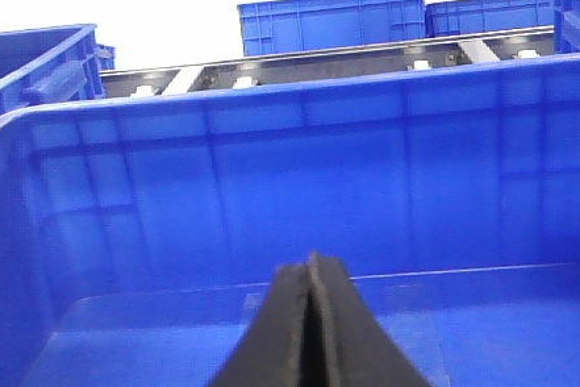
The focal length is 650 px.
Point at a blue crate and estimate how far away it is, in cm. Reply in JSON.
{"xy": [382, 16], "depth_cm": 147.1}
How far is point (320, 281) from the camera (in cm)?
10.4
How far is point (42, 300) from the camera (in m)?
0.470
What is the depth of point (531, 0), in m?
1.769
